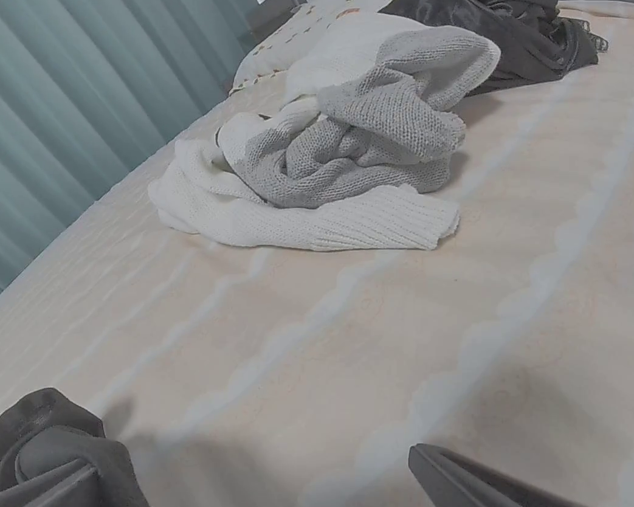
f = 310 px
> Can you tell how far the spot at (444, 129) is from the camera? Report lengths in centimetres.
17.6cm
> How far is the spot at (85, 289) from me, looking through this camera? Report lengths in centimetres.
35.2cm
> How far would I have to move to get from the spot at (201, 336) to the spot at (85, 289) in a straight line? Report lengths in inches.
11.2in
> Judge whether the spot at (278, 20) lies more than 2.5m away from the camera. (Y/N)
N
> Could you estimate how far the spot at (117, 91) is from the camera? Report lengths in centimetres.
106.0cm
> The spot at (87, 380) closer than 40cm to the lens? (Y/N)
Y
